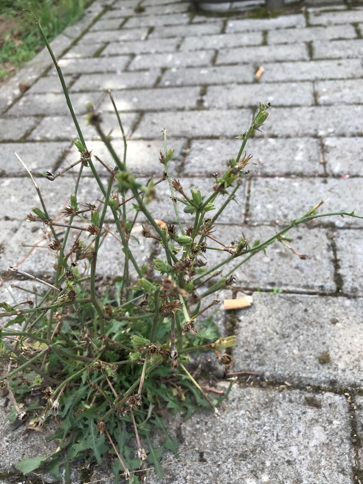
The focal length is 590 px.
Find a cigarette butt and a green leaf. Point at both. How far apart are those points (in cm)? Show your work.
Cigarette butt: pixel (238, 303), depth ≈ 52.2 cm
Green leaf: pixel (155, 457), depth ≈ 43.5 cm
Difference in the image plane ≈ 12.6 cm
Depth difference = 52.2 - 43.5 = 8.7 cm
Total distance = √(difference in the image plane² + depth difference²) = √(12.6² + 8.7²) = 15.3 cm
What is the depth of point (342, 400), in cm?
45.2
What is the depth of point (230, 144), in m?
0.70
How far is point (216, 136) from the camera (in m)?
0.72
